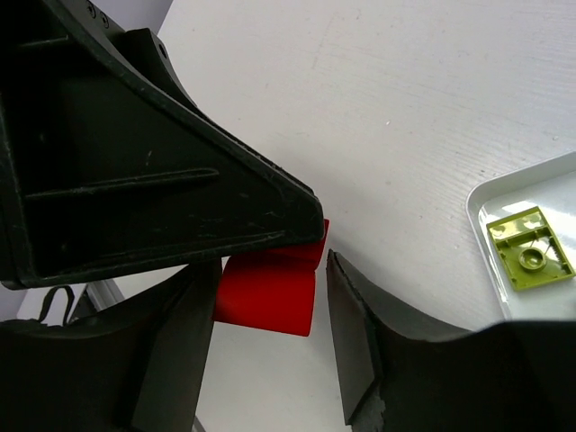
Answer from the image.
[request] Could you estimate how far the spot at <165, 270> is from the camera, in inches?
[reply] 17.9 in.
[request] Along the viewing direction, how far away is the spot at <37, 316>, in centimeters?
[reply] 64.5 cm.
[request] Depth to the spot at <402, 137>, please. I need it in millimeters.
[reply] 295 mm.
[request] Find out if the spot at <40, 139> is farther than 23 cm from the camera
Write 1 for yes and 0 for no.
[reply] 0
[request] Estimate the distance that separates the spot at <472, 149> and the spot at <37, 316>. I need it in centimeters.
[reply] 75.1 cm.
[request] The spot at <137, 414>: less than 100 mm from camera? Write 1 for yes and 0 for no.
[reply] 1
